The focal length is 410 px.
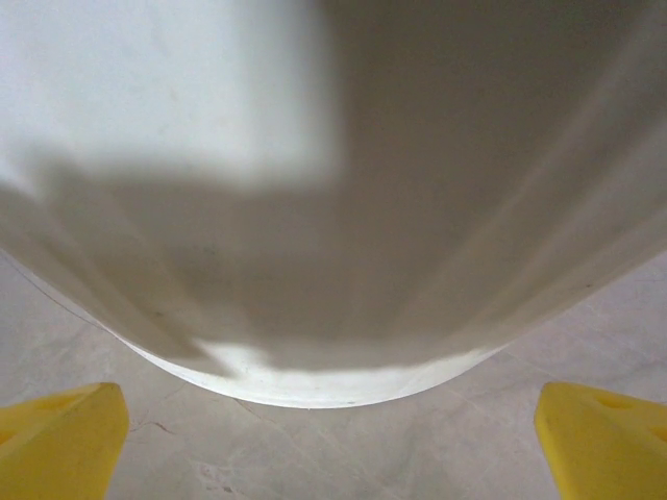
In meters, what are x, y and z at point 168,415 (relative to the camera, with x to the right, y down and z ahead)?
(-0.049, 0.051, 0.126)

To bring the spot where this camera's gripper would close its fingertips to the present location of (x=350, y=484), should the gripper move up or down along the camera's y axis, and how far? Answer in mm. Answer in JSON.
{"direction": "down", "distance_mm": 34}

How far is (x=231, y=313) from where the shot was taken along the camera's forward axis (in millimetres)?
72

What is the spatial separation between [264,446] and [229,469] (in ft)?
0.038

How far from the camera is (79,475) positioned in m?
0.078

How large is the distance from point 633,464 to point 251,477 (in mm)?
95

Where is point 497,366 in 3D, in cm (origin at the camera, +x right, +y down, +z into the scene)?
(6.0, 4.1, 14.4)

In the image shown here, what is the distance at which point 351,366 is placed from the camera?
9.3 centimetres

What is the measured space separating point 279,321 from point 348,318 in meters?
0.012

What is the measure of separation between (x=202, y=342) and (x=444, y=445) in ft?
0.286

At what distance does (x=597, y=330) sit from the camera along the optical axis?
0.155 metres

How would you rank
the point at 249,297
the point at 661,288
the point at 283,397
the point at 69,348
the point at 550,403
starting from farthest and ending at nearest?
the point at 661,288 > the point at 69,348 > the point at 283,397 > the point at 550,403 > the point at 249,297

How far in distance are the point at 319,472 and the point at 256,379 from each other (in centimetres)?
4.3

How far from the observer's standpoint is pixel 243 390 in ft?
0.362

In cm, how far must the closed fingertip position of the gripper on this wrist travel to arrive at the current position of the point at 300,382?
1.2

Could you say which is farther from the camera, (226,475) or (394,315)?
(226,475)

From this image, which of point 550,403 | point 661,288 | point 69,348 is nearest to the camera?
point 550,403

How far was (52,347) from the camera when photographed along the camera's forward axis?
0.442 feet

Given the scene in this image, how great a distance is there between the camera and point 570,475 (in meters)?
0.082

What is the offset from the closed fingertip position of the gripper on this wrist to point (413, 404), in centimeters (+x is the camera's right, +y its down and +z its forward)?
(2.7, 1.5, 4.2)

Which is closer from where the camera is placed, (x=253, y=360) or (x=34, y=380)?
(x=253, y=360)

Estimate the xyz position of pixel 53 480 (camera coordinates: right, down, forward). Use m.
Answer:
(-0.048, 0.040, 0.071)

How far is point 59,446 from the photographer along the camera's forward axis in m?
0.072

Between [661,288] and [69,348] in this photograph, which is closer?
[69,348]

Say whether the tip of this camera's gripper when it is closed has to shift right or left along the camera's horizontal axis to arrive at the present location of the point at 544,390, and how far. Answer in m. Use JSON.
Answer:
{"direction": "right", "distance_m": 0.048}

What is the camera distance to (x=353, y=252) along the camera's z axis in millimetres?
59

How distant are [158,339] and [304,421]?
60mm
